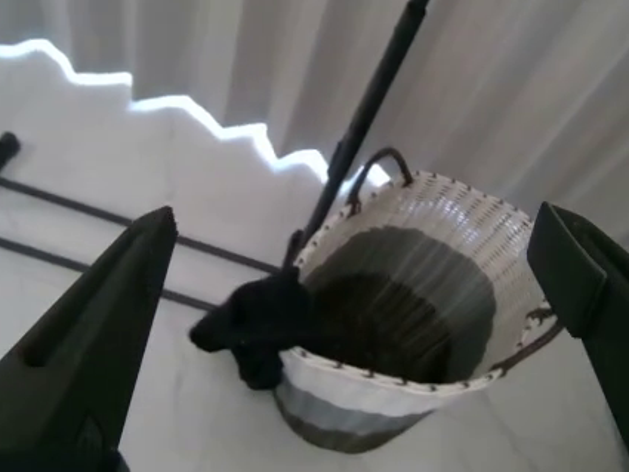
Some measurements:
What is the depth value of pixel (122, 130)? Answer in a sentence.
The distance from the camera to pixel (122, 130) is 123.1 cm.
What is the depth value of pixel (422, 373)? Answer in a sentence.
The distance from the camera to pixel (422, 373) is 101.6 cm.
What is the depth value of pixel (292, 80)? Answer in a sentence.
The distance from the camera to pixel (292, 80) is 123.9 cm.
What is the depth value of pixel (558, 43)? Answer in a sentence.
The distance from the camera to pixel (558, 43) is 103.9 cm.
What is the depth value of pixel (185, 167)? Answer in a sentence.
The distance from the camera to pixel (185, 167) is 122.9 cm.
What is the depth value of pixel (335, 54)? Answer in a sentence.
The distance from the camera to pixel (335, 54) is 116.0 cm.
